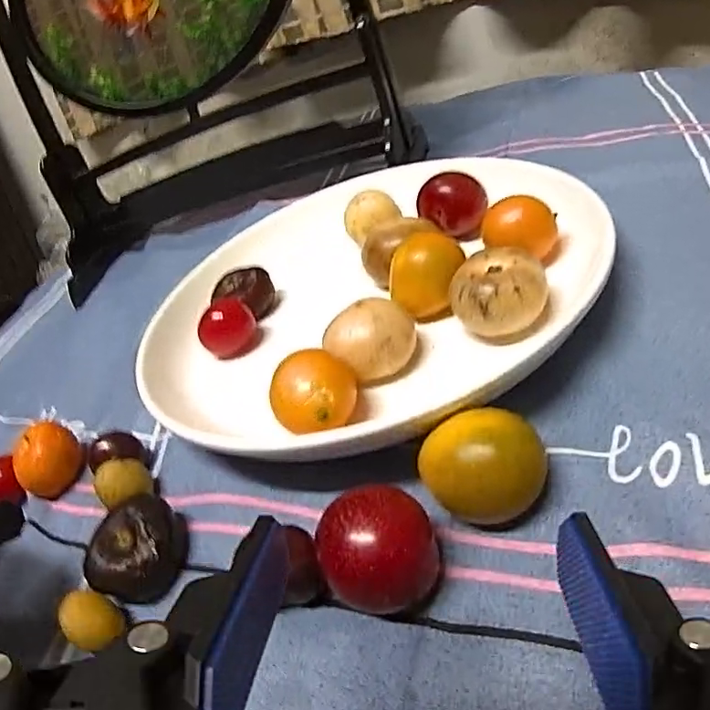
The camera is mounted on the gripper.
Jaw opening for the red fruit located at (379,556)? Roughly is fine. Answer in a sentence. The breadth of the red fruit located at (379,556) is about 4 centimeters.
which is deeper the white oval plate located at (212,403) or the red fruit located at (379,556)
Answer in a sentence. Ranking the white oval plate located at (212,403) and the red fruit located at (379,556) by depth, the farther comes out as the white oval plate.
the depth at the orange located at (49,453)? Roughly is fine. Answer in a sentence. The orange located at (49,453) lies at roughly 26 centimeters from the camera.
